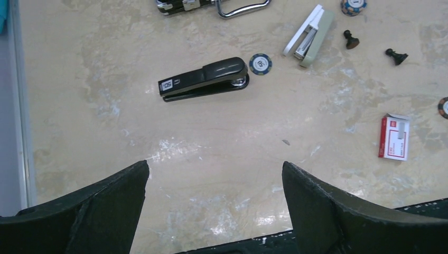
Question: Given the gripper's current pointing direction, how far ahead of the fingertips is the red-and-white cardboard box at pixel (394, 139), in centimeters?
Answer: 15.0 centimeters

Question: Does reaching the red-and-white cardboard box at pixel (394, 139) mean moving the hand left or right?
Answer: right

